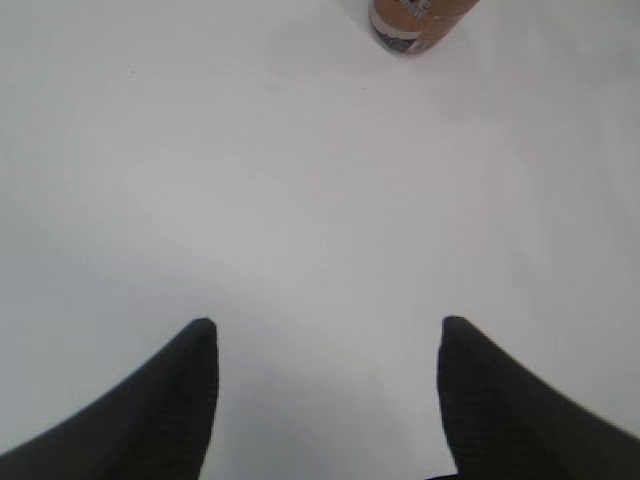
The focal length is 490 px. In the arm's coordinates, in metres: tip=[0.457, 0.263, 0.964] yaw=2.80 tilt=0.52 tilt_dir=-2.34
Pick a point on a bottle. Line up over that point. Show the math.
Bottle: at (410, 25)
Spot straight below the gripper: (253, 304)
Error right in the image ≈ 0.088 m
Error up in the image ≈ 0.173 m
Image right, in the arm's axes = (cos(yaw), sin(yaw)) = (cos(2.80), sin(2.80)) = (-0.942, 0.335)
Image up, in the arm's axes = (-sin(yaw), cos(yaw)) = (-0.335, -0.942)
Move = error right × image right + error up × image up = 0.088 × (-0.942, 0.335) + 0.173 × (-0.335, -0.942) = (-0.141, -0.133) m
Goal = tip + move = (0.457, 0.263) + (-0.141, -0.133) = (0.316, 0.130) m
Length of the move = √((-0.141)² + (-0.133)²) = 0.194 m
Lined up before moving (within 0.02 m)? 0.194 ≥ 0.02, so no
